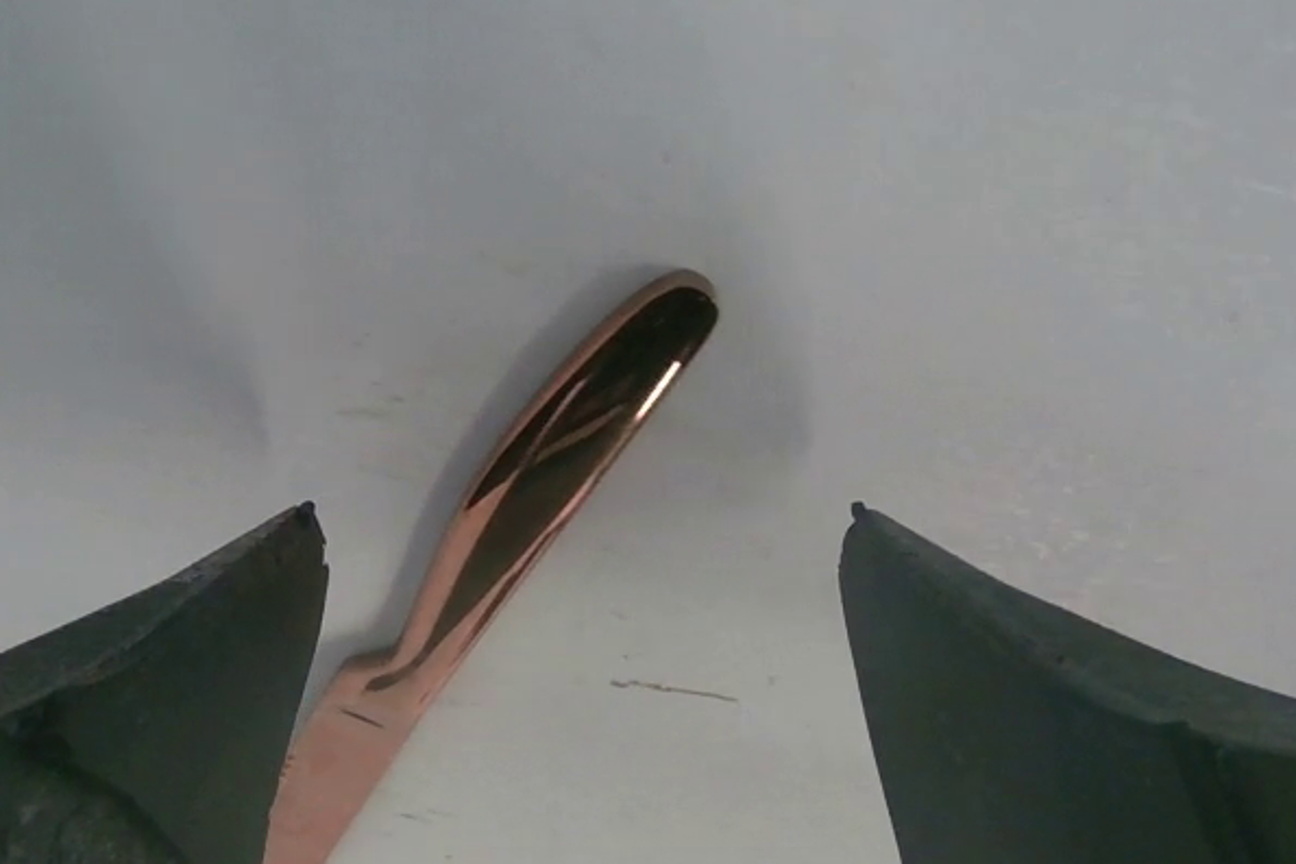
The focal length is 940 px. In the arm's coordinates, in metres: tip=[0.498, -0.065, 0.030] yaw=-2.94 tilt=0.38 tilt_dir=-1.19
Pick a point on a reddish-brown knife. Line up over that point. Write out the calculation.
Reddish-brown knife: at (587, 412)
Where the gripper would land: (587, 493)
Error right in the picture ≈ 0.000 m
Error up in the picture ≈ 0.015 m
Picture right, in the arm's axes = (cos(yaw), sin(yaw)) = (cos(-2.94), sin(-2.94)) = (-0.980, -0.200)
Picture up, in the arm's axes = (-sin(yaw), cos(yaw)) = (0.200, -0.980)
Move = error right × picture right + error up × picture up = 0.000 × (-0.980, -0.200) + 0.015 × (0.200, -0.980) = (0.003, -0.015) m
New position = tip + move = (0.498, -0.065) + (0.003, -0.015) = (0.501, -0.080) m
Distance to move = √(0.003² + (-0.015)²) = 0.015 m
Lined up already (within 0.02 m)? 0.015 < 0.02, so yes
